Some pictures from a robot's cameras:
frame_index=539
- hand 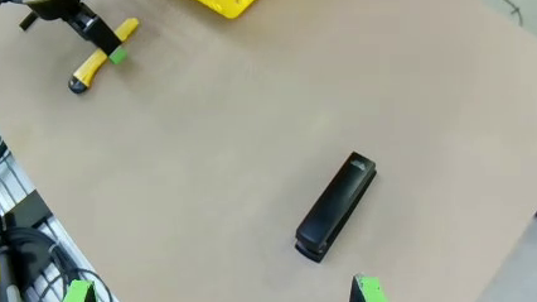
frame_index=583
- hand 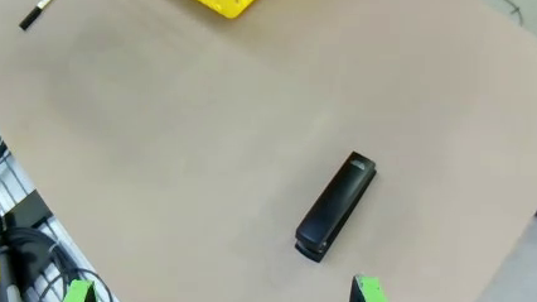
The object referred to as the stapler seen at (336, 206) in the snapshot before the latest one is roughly 0.119 meters long.
